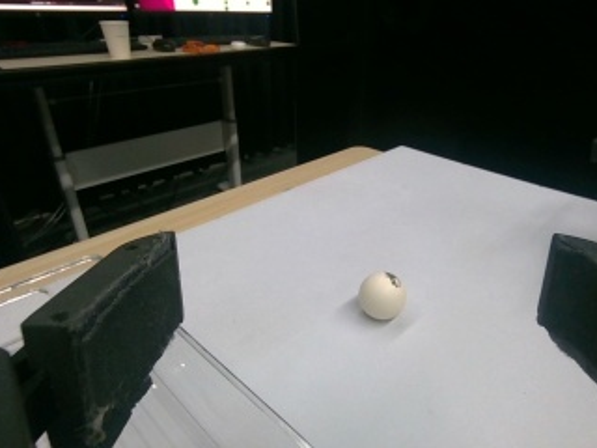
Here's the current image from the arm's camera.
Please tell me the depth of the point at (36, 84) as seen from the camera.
About 1.029 meters.
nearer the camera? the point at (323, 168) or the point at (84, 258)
The point at (84, 258).
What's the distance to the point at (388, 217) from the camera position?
About 0.515 meters.
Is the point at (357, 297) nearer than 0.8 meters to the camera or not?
Yes.
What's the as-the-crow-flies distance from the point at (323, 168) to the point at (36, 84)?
About 0.792 meters.
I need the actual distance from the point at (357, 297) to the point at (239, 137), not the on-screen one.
About 2.355 meters.
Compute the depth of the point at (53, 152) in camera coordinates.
About 1.546 meters.
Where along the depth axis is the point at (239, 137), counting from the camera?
About 2.611 meters.
